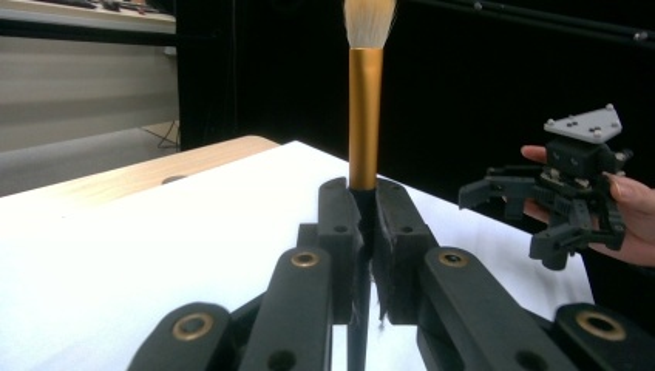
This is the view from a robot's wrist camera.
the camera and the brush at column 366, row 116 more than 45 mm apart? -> yes
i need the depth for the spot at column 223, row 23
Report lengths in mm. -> The spot at column 223, row 23 sits about 1290 mm away.
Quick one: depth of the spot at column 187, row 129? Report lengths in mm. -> About 1397 mm.
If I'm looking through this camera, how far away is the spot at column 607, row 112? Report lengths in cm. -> It's about 31.6 cm away.
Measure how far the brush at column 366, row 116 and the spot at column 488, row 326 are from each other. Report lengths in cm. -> That's roughly 6.0 cm.
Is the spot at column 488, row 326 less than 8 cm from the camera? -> yes
